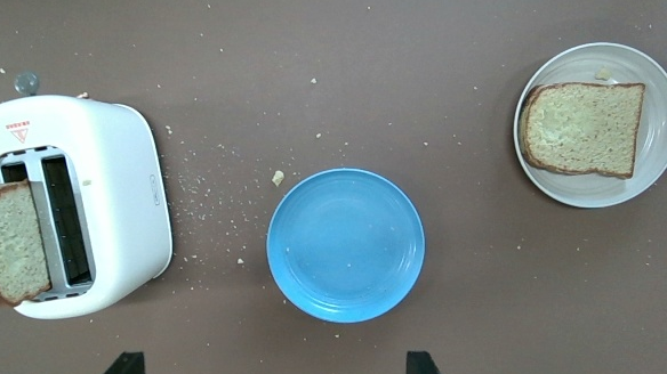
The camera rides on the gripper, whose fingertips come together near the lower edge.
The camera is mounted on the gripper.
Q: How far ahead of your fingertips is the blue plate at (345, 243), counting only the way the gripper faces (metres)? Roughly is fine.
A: Roughly 0.41 m ahead of the tips.
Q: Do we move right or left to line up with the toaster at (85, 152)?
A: Left, I think.
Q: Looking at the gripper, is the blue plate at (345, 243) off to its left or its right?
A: Right, as far as I can tell.
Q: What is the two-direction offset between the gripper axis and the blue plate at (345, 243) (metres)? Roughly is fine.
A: Move 0.06 m right and 0.04 m down.
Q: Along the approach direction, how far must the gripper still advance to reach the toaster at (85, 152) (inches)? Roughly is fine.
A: Close to 10 in.
